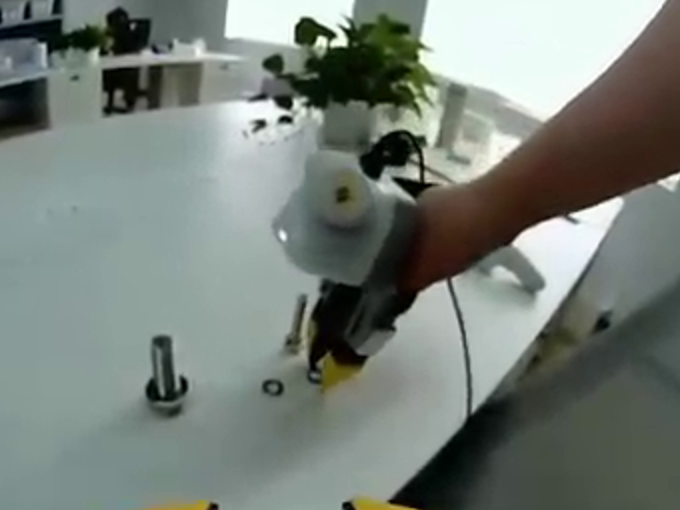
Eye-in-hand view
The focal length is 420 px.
Operator: what's the gap in depth from the spot at pixel (425, 245) to the spot at pixel (213, 319)
Answer in centimetres. Answer in a sentence.
Robot: The spot at pixel (213, 319) is more remote from the camera than the spot at pixel (425, 245) by 12.8 cm.
Operator: what's the gap in depth from the spot at pixel (455, 177) to the spot at pixel (53, 41)
Answer in centimetres. Answer in a sentence.
Robot: The spot at pixel (53, 41) is more remote from the camera than the spot at pixel (455, 177) by 156.1 cm.
Operator: what's the gap in depth from the spot at pixel (273, 471) to the spot at pixel (463, 135)
Answer in centimetres. Answer in a sentence.
Robot: The spot at pixel (463, 135) is more remote from the camera than the spot at pixel (273, 471) by 128.2 cm.
Operator: Depth estimate for the spot at pixel (297, 247), please. Answer in centimetres. Answer in a sentence.
Robot: The spot at pixel (297, 247) sits 25.8 cm from the camera.
Operator: How far apart are the spot at pixel (297, 247) and the spot at pixel (455, 177) in real space, point to point in centimetres? Answer in a sentence.
Robot: The spot at pixel (455, 177) lies at a distance from the spot at pixel (297, 247) of about 87.2 cm.
